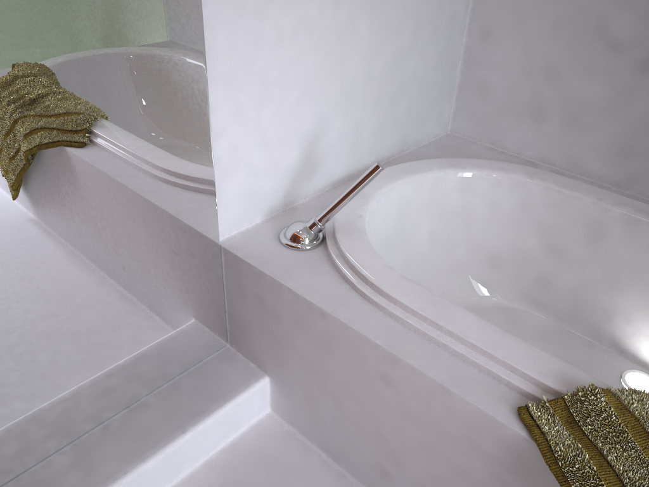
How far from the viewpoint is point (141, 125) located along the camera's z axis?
1061mm

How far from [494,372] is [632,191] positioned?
0.97 m

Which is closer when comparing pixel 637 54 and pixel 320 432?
pixel 320 432

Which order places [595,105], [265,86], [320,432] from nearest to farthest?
[265,86] < [320,432] < [595,105]

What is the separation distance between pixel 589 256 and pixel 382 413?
0.85m

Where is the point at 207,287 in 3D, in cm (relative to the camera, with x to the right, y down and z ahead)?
(-29, 11, 138)

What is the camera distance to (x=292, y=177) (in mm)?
1482

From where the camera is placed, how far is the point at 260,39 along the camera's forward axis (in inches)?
47.9

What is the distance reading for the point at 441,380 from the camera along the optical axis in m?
1.02

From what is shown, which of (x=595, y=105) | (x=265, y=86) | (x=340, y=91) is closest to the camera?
(x=265, y=86)

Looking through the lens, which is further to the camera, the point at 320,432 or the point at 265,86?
the point at 320,432

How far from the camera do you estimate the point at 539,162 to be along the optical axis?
72.2 inches

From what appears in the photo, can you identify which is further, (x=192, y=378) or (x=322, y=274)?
(x=192, y=378)

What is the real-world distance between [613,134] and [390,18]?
0.74 metres

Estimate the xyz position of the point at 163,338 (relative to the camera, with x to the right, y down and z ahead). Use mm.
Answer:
(-381, 226, 1333)

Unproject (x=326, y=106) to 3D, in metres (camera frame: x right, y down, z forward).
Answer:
(0.01, -0.36, 1.47)

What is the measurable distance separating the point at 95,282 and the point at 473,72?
1.37 meters

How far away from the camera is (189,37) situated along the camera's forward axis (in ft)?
3.49

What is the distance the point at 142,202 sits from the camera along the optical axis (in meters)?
1.13

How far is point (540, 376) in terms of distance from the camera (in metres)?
0.99

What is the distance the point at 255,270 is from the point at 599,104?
1.12 meters

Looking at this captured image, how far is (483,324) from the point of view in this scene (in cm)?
110

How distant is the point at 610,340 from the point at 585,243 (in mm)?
299
